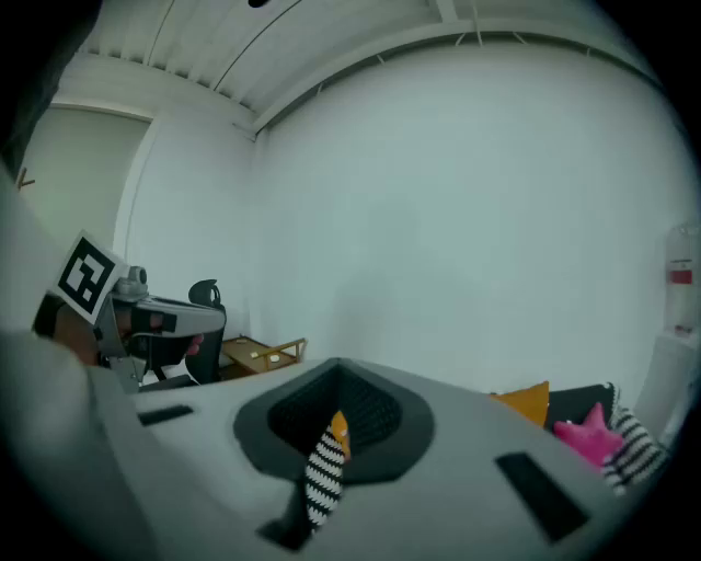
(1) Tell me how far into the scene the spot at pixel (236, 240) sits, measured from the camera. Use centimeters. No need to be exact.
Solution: 117 centimeters.
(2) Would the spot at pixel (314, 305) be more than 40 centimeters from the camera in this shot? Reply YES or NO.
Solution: YES.
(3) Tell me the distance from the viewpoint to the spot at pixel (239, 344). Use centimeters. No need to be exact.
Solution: 99 centimeters.
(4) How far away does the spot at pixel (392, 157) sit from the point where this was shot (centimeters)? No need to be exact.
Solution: 68 centimeters.
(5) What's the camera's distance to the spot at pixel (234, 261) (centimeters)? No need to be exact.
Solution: 116 centimeters.
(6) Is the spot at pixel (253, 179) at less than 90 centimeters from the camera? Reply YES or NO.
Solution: NO.
